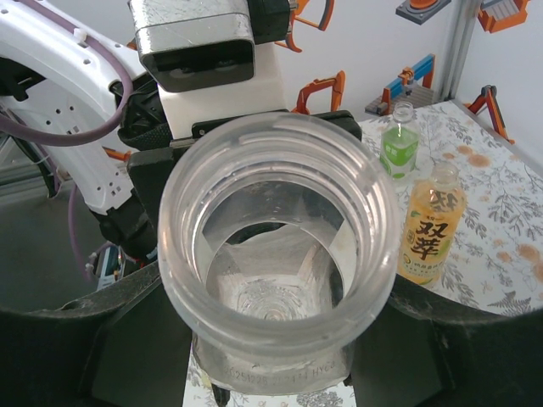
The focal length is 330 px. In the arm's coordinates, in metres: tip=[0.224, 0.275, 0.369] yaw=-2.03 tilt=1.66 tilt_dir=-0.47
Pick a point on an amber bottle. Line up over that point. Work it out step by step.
Amber bottle: pixel (431, 225)
Going straight down, the gripper lands: below the picture
Error right in the picture ≈ 0.166 m
Error up in the picture ≈ 0.172 m
Picture right, in the arm's axes = (cos(yaw), sin(yaw)) = (cos(-2.03), sin(-2.03)) = (-0.443, -0.896)
Picture up, in the arm's axes = (-sin(yaw), cos(yaw)) = (0.896, -0.443)
Move = error right · picture right + error up · picture up = 0.166 · (-0.443, -0.896) + 0.172 · (0.896, -0.443) = (0.081, -0.225) m
Goal = tip + move = (0.224, 0.275) + (0.081, -0.225) = (0.305, 0.050) m
Distance to move = √(0.081² + (-0.225)²) = 0.239 m
Already lined up (within 0.02 m)? 0.239 ≥ 0.02, so no
